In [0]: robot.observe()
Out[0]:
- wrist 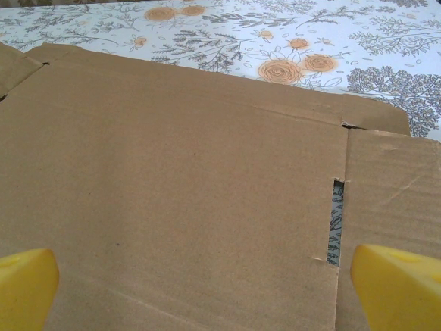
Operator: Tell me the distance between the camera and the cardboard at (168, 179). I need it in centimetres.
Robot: 19.7 centimeters
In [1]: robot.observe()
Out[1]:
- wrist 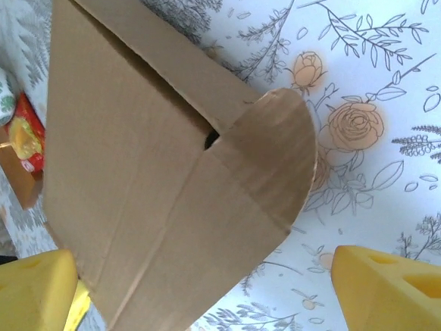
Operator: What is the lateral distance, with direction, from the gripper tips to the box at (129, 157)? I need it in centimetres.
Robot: left: 4.3 centimeters
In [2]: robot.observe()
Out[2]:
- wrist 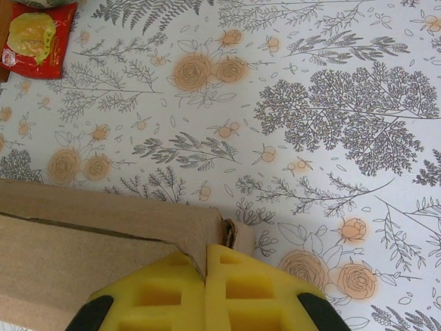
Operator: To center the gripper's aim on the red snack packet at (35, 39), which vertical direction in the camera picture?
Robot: up
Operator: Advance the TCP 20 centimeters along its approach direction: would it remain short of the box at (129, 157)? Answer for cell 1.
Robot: no
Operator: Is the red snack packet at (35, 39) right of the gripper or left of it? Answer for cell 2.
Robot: left
